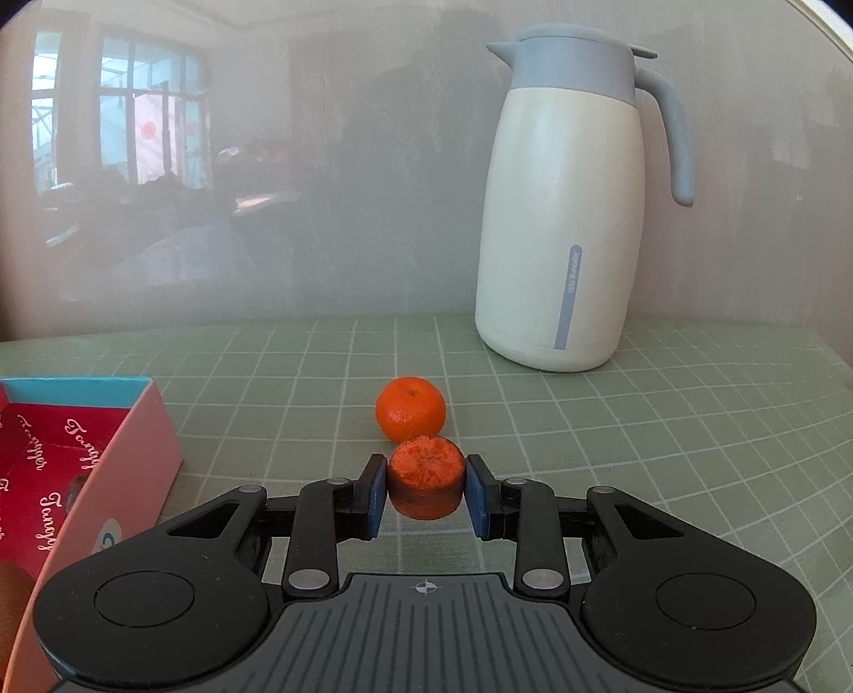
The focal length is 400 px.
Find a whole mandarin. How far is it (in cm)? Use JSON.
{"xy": [409, 408], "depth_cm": 21.2}
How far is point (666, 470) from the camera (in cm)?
20.8
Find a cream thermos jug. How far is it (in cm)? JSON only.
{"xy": [560, 224], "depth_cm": 24.5}
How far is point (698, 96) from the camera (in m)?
0.281
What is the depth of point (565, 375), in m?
0.298
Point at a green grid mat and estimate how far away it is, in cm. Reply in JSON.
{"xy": [640, 437], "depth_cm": 23.4}
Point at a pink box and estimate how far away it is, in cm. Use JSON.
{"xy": [134, 459], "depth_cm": 15.1}
